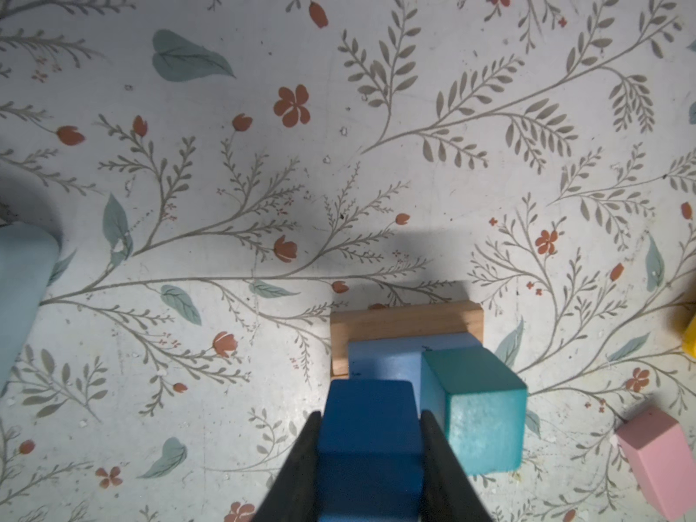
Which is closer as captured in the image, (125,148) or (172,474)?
(125,148)

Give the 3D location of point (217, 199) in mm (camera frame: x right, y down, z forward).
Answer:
(-59, -26, 138)

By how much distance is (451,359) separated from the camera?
0.12m

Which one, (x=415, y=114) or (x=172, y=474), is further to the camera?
(x=172, y=474)

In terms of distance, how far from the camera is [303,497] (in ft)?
0.22

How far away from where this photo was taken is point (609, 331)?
16.0 centimetres

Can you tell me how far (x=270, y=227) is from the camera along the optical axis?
14.2cm

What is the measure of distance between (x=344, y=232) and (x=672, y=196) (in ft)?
0.59

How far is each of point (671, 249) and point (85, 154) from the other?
29.8 cm

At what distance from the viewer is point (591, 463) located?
17.4cm

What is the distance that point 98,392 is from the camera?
150mm

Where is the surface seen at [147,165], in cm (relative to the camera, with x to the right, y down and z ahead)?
(-8.7, -3.9, 13.5)

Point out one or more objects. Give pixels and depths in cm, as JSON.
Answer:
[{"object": "dark blue block", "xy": [367, 405], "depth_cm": 9.5}, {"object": "teal block", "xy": [476, 416], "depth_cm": 9.6}, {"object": "light blue block", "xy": [385, 361], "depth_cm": 12.4}]

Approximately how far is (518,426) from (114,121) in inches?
7.65

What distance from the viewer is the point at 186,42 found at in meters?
0.13

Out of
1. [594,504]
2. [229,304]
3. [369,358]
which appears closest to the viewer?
[369,358]

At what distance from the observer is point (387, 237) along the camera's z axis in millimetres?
145

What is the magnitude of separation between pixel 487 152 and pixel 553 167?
0.04 m
